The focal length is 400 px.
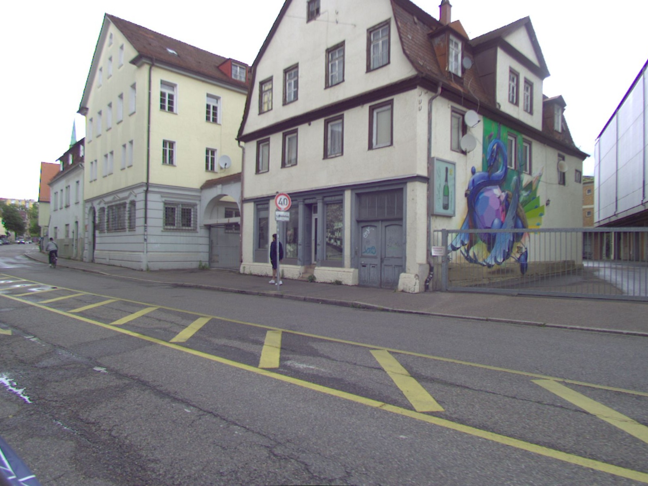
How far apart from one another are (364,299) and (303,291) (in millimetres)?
2354

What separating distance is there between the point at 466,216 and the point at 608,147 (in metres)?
45.4

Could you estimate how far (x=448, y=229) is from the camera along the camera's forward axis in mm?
13115

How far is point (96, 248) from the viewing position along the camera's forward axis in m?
27.1

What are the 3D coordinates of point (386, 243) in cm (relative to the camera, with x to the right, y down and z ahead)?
(215, 0, 1402)

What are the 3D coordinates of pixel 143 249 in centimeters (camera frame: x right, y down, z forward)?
(-956, 34, 2111)

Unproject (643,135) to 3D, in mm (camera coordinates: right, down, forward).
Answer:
(26700, -8717, 34397)

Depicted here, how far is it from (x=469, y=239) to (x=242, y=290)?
839 cm

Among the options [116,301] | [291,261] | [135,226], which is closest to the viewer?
[116,301]

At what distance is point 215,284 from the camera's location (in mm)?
14730

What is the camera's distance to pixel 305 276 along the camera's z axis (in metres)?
16.6

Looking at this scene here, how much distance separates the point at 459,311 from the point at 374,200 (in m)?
6.97

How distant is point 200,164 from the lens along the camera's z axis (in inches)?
910

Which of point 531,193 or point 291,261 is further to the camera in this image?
point 531,193

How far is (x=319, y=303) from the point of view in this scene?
10.8m

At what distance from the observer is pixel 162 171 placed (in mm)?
21628

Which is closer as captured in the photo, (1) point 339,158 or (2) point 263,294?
(2) point 263,294

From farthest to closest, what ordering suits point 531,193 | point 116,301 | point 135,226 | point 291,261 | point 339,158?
point 135,226
point 531,193
point 291,261
point 339,158
point 116,301

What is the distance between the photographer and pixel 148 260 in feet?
69.5

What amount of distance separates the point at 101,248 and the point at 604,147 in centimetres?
5614

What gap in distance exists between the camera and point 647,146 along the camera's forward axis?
109ft

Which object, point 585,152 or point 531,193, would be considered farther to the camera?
point 585,152

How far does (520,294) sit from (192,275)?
13838 millimetres
